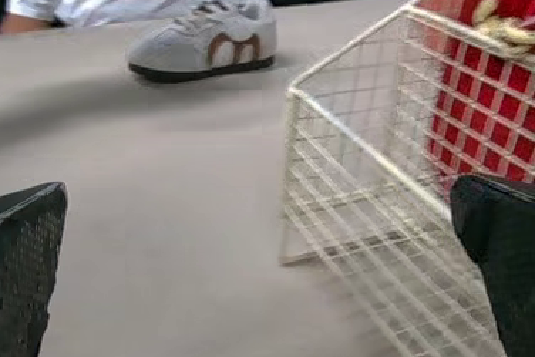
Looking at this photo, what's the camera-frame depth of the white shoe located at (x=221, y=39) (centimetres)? Approx. 51.9 centimetres
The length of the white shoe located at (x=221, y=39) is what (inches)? Approx. 5.7 inches
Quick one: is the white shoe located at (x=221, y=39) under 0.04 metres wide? No
